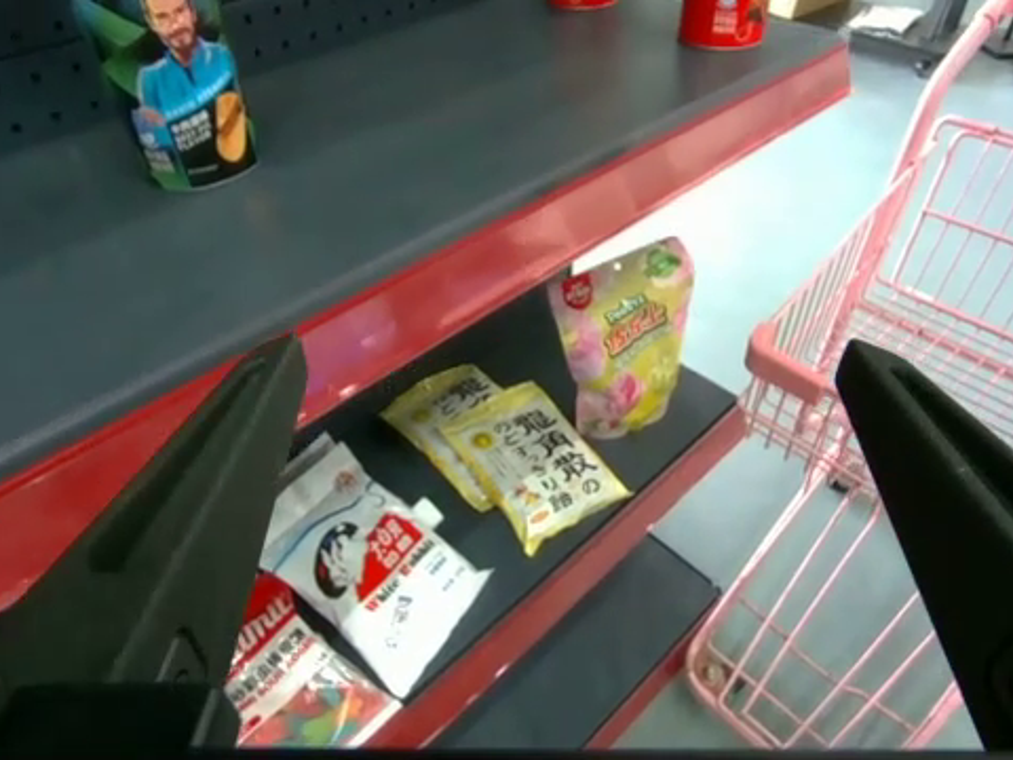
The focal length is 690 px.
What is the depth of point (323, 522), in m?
0.65
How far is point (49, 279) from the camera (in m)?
0.34
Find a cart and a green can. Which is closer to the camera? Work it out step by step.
Cart: pixel (997, 294), depth ≈ 171.2 cm
Green can: pixel (167, 60), depth ≈ 34.5 cm
Comparison: 34.5 < 171.2
Answer: green can
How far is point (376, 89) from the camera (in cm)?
49.1
